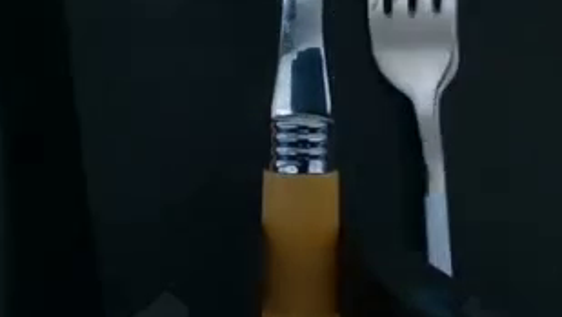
Operator: which is deeper pixel x=164, y=248 or the orange-handled spoon at x=297, y=31
Robot: pixel x=164, y=248
Operator: I want to know how far pixel x=286, y=194 is from the camera. Use inches.
Robot: approx. 3.9 in
Operator: What's the camera's distance to pixel x=402, y=112? Use inches.
Robot: approx. 5.9 in
Operator: How far is it from pixel x=402, y=112 over to the orange-handled spoon at x=297, y=31? Use inches.
Robot: approx. 2.1 in
